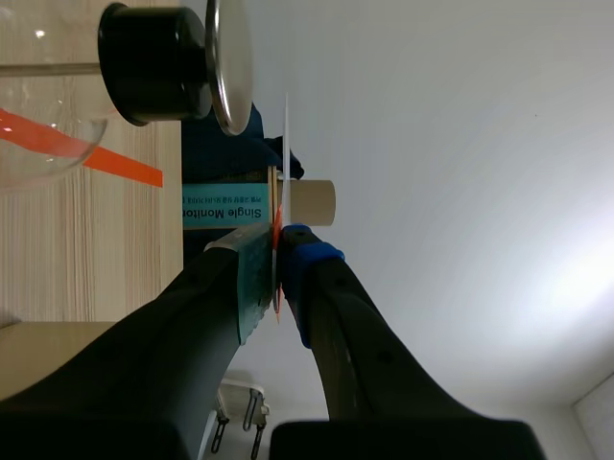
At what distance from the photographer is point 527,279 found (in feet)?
4.827

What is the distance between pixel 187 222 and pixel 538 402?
2.631 meters

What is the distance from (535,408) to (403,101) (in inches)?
93.10

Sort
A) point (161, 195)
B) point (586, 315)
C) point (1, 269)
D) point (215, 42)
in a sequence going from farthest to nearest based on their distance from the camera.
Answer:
point (586, 315)
point (161, 195)
point (1, 269)
point (215, 42)

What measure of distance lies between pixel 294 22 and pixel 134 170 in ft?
2.217

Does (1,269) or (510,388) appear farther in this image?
(510,388)

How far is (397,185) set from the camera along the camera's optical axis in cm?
117.3

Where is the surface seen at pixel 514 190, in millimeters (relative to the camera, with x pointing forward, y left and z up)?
(1175, -637, 119)

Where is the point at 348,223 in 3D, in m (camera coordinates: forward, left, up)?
(1.290, -0.123, 0.014)

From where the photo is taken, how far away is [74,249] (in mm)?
279

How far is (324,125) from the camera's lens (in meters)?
1.044

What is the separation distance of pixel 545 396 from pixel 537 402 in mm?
108

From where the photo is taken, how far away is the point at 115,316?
0.333 meters

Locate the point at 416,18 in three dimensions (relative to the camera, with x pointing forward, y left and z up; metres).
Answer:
(0.865, -0.242, 0.488)

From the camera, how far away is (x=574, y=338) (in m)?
1.777

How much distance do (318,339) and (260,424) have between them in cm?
254.1

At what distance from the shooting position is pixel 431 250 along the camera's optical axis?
4.503 feet

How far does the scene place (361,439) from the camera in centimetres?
4.2

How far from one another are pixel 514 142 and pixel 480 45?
1.015ft

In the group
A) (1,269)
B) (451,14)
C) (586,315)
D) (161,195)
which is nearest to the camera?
(1,269)

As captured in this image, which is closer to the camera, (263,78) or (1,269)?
(1,269)

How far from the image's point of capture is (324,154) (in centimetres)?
110.6

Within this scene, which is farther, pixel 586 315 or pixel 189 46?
pixel 586 315
